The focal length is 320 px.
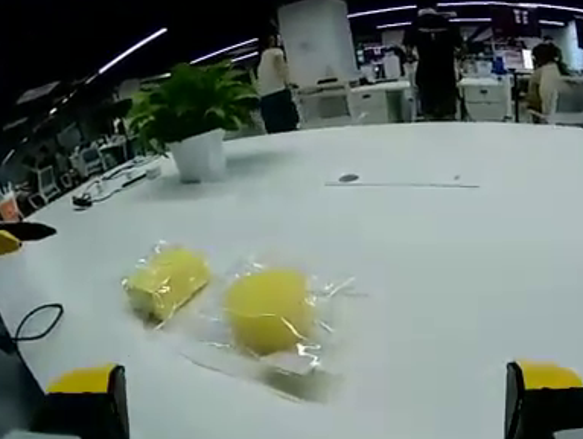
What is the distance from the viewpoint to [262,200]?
615mm

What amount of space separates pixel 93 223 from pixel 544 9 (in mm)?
6317

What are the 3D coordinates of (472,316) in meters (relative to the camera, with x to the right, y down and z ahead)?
(0.159, 0.086, 0.242)

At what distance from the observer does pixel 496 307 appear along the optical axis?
0.241 meters

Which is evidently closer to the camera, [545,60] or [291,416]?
[291,416]

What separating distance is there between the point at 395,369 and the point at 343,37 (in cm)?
561.4

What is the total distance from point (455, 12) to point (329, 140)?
18.145 feet

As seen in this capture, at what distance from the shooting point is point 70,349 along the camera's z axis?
30.6cm

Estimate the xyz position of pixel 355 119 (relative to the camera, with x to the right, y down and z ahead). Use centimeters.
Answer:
(65.3, -104.4, 318.4)

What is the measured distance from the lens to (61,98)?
174.18 inches

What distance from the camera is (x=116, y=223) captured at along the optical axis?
715mm

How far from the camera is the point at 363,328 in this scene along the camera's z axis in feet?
0.878

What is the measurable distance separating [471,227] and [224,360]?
13.12 inches

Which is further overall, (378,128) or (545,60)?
(545,60)

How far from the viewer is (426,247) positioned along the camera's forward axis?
35.6 cm

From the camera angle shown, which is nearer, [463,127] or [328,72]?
[463,127]

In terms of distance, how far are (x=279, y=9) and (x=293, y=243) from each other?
220.61 inches

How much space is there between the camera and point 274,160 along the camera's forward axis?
34.96 inches

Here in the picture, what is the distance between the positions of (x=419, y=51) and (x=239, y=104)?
2.137 meters

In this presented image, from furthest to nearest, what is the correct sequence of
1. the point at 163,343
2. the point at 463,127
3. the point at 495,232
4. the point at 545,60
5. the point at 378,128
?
the point at 545,60 → the point at 378,128 → the point at 463,127 → the point at 495,232 → the point at 163,343

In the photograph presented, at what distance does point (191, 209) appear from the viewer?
2.178 feet

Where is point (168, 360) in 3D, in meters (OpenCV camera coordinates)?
(-0.123, 0.136, 0.276)

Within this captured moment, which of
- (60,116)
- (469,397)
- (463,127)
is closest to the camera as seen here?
(469,397)
